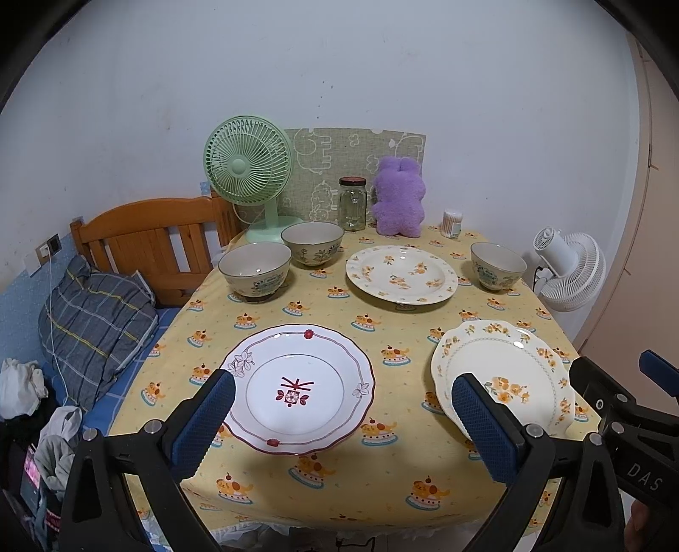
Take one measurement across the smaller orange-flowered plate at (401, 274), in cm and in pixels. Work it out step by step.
Real size ≈ 20.3 cm
Edges: (345, 271), (457, 279)
Size in pixels = √((457 - 345)² + (279 - 271)²) = 112 px
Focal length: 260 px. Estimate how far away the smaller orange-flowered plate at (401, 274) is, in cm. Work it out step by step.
Depth = focal length × real size / size in pixels = 260 × 20.3 / 112 = 47.1 cm
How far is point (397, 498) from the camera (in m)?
0.18
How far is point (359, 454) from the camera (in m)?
0.23
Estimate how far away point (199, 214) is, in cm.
72.3
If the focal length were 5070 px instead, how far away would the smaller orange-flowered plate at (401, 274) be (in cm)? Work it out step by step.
Depth = focal length × real size / size in pixels = 5070 × 20.3 / 112 = 918.9 cm
